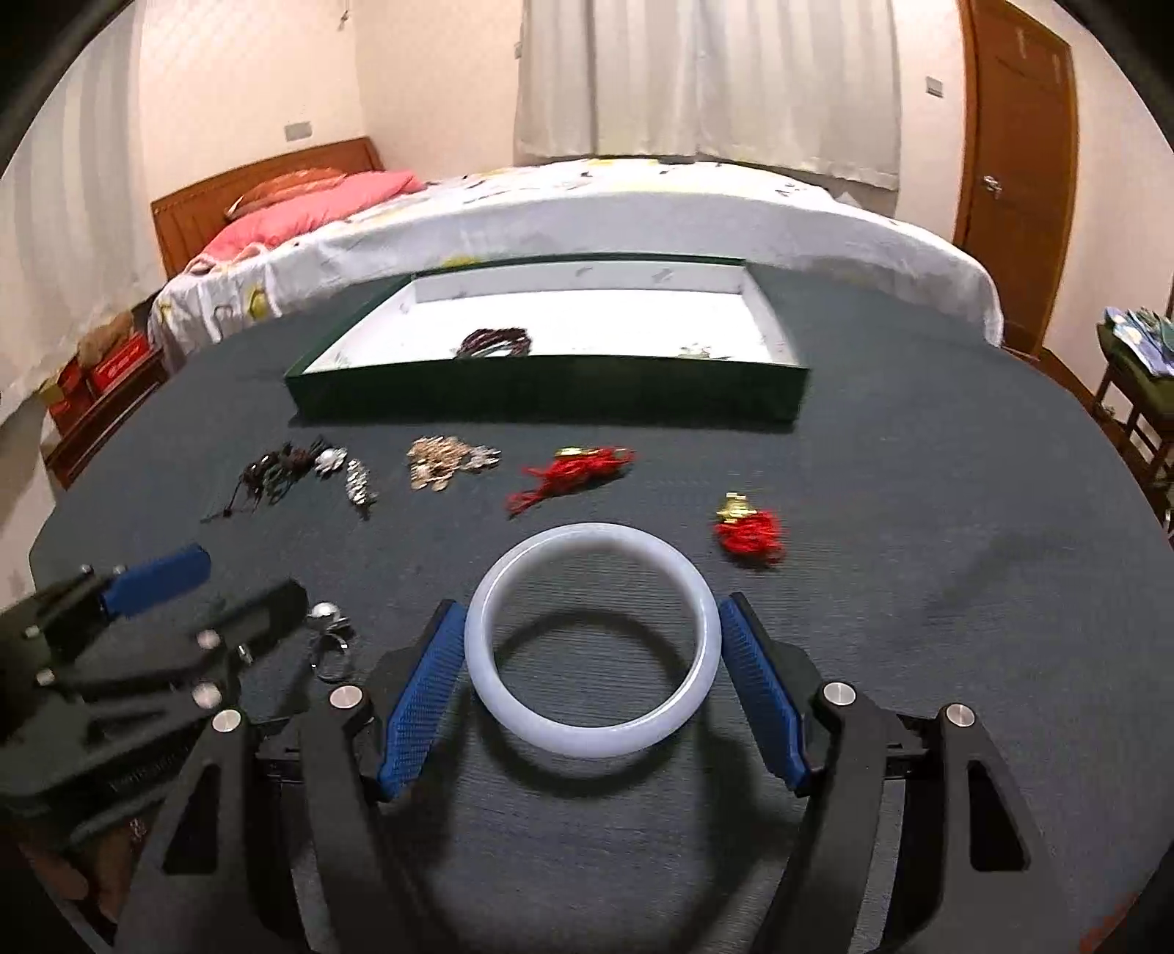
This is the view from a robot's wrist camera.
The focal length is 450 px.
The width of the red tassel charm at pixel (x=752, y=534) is 0.8 in.
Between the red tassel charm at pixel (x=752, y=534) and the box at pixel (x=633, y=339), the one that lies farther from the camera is the box.
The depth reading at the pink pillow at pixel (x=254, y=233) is 34.1 in.
